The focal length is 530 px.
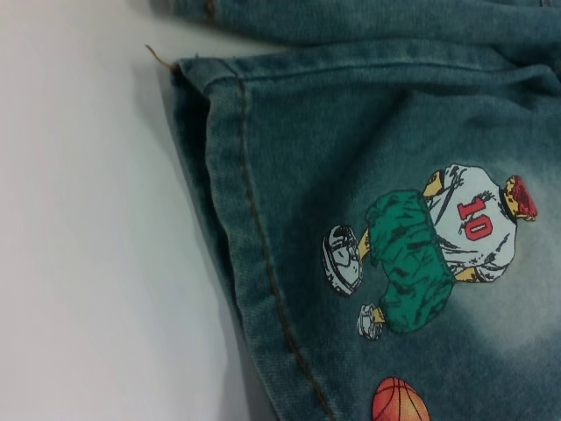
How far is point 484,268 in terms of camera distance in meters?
0.26

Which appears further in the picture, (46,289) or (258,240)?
(258,240)

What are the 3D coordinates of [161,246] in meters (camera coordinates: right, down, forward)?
(-0.037, 0.011, 0.175)

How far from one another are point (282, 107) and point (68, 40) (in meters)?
0.08

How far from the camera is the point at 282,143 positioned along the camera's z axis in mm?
209

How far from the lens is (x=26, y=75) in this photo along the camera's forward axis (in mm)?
164

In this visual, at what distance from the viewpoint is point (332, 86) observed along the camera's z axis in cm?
22.3

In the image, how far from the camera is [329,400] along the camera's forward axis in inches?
7.44

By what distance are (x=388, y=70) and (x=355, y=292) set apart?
103 millimetres

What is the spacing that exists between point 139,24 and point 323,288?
0.12 m

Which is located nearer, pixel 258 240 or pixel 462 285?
pixel 258 240

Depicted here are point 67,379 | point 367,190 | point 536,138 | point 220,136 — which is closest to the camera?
point 67,379

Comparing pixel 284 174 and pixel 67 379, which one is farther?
pixel 284 174

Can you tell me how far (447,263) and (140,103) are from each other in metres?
0.15

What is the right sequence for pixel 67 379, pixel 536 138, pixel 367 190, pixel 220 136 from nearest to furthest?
pixel 67 379
pixel 220 136
pixel 367 190
pixel 536 138

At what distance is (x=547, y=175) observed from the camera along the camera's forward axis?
0.31m

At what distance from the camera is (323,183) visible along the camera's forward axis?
21.6 cm

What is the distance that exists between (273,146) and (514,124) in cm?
16.6

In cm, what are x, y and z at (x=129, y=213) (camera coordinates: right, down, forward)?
(-4.7, 0.0, 17.2)

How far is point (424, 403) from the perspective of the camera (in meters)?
0.22

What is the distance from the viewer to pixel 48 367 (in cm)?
15.0

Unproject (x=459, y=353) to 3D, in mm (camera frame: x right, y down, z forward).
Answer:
(81, 61, 235)
